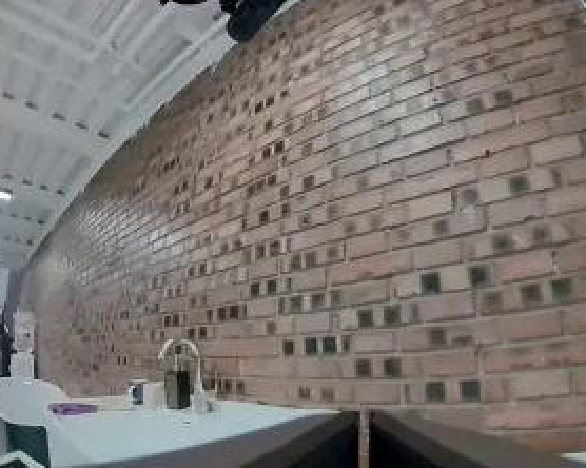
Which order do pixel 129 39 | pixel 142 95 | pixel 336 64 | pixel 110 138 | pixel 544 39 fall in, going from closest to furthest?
pixel 544 39
pixel 336 64
pixel 129 39
pixel 142 95
pixel 110 138

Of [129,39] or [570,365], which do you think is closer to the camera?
[570,365]

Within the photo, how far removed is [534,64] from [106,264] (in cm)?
238.6

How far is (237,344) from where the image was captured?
3.365 ft

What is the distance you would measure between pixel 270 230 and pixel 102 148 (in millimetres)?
2887

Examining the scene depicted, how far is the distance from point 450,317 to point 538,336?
0.626 ft

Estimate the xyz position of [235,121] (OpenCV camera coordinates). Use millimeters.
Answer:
(-258, -485, 1375)

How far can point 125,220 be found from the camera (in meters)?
1.96

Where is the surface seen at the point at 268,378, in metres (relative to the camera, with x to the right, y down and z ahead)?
(-0.084, 0.427, 0.907)

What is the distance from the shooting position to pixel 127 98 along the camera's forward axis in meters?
2.37

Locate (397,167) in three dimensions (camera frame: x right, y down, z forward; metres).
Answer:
(0.266, -0.178, 0.794)

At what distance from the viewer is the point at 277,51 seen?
4.378ft

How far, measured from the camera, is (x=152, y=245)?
5.264 feet

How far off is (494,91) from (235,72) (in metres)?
1.24

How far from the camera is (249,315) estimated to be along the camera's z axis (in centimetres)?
101.8

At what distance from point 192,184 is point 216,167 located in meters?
0.17

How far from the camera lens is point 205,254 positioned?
126.3 centimetres

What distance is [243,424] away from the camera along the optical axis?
0.78m

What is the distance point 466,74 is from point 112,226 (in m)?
2.18

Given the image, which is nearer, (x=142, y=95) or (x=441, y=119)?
(x=441, y=119)

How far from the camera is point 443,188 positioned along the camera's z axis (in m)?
0.69

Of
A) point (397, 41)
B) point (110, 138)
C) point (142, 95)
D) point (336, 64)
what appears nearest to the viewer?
point (397, 41)
